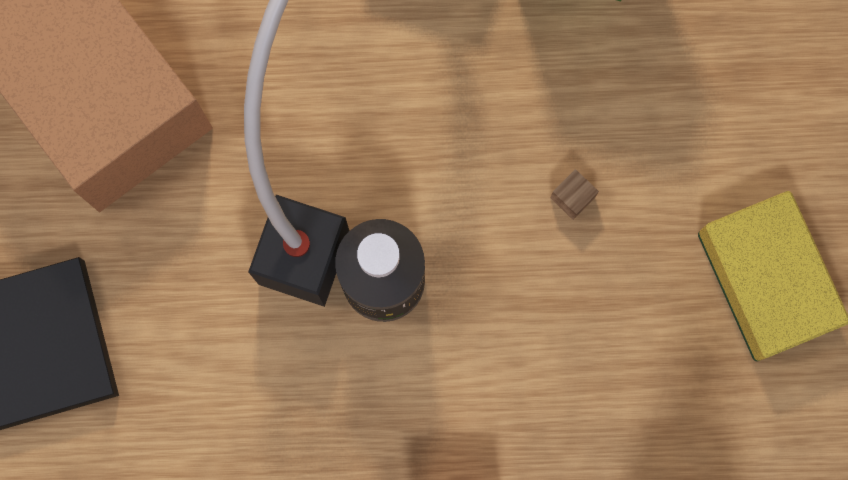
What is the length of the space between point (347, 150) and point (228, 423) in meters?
0.240

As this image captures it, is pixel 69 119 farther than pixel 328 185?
No

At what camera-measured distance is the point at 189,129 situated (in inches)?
46.12

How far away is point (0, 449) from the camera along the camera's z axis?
116.8 cm

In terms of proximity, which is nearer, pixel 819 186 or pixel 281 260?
pixel 281 260

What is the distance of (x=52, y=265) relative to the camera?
117.0 centimetres

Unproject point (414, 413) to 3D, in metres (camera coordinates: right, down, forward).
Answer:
(-0.008, 0.138, 1.172)

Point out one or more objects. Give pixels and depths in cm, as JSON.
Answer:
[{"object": "sponge", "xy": [772, 276], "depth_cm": 115.0}, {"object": "cube", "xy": [574, 194], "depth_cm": 117.5}]

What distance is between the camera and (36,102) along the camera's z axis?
44.12 inches

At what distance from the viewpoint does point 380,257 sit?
1.054 m

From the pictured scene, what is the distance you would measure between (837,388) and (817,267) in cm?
10.2

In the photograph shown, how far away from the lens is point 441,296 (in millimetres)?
1187

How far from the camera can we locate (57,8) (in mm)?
1133

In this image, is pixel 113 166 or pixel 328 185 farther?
pixel 328 185

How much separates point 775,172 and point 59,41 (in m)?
0.579

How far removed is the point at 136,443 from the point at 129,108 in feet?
0.871

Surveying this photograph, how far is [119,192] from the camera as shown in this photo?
118.8 centimetres

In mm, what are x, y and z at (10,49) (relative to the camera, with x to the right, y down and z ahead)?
(-316, -146, 1128)
